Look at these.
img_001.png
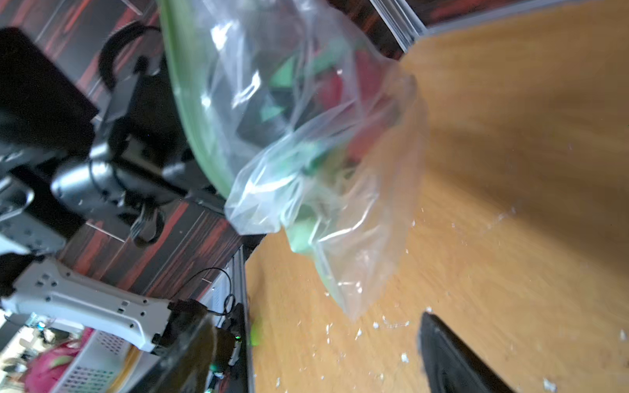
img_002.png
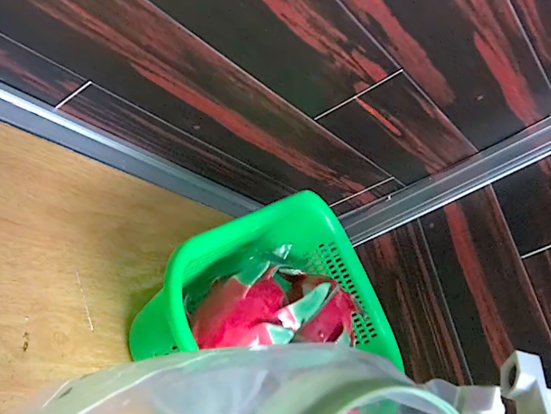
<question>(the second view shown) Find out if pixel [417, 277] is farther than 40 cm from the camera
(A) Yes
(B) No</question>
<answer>A</answer>
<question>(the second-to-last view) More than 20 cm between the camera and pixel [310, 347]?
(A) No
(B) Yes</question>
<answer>B</answer>
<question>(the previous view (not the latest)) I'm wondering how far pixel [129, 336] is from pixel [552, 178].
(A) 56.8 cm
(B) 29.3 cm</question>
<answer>A</answer>
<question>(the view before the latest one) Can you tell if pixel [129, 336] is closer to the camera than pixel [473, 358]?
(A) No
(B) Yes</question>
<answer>A</answer>
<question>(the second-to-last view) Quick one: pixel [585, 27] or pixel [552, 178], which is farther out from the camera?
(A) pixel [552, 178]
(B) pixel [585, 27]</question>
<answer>B</answer>
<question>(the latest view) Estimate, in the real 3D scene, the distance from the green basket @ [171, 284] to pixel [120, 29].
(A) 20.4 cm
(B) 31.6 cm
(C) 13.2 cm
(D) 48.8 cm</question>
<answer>A</answer>
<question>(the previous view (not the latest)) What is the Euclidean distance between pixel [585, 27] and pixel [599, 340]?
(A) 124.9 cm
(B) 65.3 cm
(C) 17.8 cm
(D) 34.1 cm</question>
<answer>D</answer>
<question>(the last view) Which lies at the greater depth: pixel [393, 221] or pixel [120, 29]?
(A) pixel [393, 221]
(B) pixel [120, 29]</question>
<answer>A</answer>
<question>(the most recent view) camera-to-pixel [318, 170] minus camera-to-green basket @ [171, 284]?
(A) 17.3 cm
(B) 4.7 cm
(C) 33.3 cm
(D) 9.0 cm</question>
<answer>C</answer>
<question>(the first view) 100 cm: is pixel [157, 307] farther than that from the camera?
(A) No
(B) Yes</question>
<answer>A</answer>
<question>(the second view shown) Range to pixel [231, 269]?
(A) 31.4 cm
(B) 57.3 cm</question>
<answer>B</answer>
